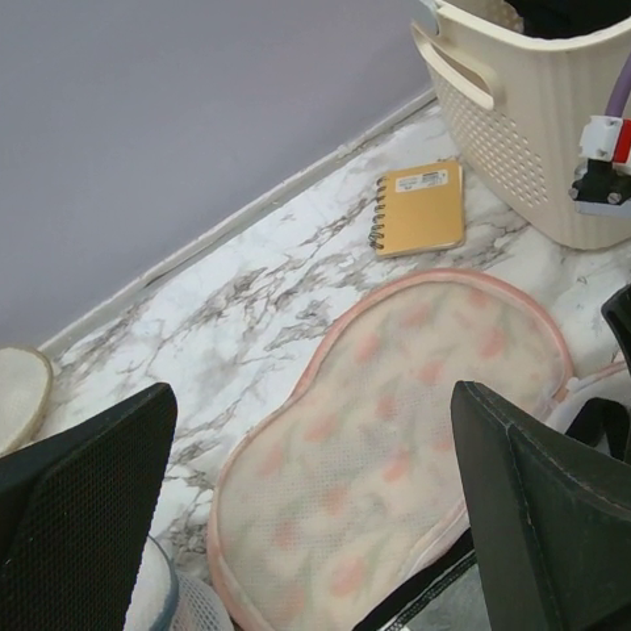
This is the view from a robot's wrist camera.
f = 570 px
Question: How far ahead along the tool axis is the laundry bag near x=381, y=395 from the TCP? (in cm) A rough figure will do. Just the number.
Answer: 16

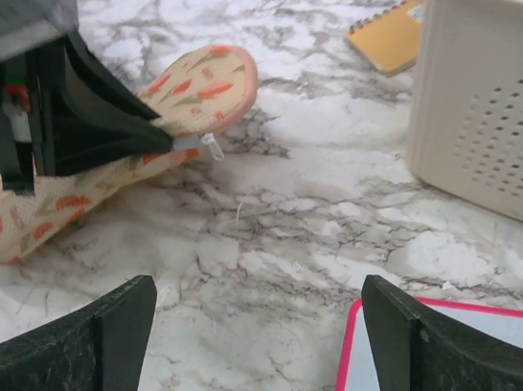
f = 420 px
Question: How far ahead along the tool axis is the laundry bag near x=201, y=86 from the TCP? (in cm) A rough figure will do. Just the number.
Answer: 21

